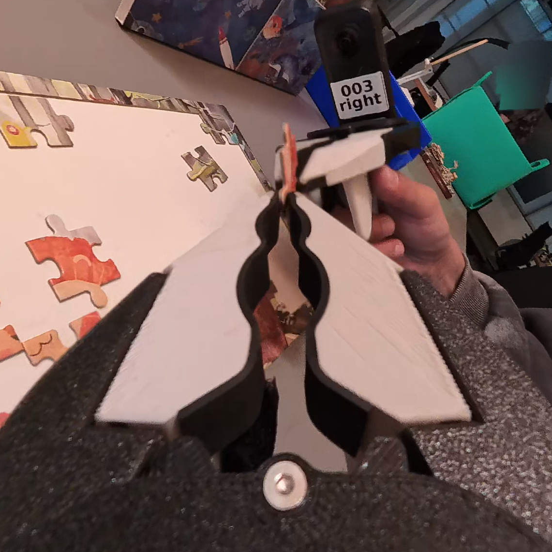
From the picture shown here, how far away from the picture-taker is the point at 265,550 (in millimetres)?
50

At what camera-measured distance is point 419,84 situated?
233.3 centimetres

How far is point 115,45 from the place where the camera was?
282mm

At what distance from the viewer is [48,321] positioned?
0.566 feet

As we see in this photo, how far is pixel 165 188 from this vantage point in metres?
0.258

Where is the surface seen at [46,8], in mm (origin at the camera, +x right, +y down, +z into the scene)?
(-151, -177, 244)

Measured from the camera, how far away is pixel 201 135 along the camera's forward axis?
12.48 inches

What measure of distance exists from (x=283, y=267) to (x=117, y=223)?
14.4 cm

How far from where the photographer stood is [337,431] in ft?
0.253

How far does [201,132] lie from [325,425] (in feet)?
0.960

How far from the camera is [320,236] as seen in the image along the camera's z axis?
108 millimetres

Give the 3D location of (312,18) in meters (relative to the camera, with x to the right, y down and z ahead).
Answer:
(0.042, -0.300, 0.418)

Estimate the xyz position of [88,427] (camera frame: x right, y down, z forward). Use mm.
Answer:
(-30, 23, 66)

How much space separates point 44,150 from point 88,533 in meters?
0.205

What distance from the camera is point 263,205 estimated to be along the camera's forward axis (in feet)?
0.399
